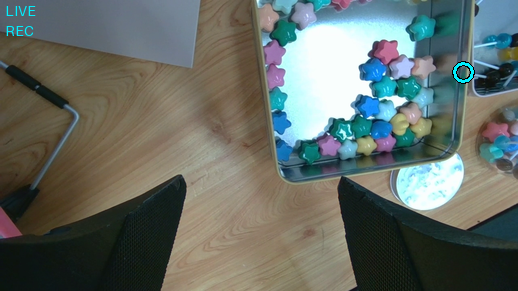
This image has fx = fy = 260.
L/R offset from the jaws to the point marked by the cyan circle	19 cm to the right
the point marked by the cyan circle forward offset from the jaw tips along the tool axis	13 cm
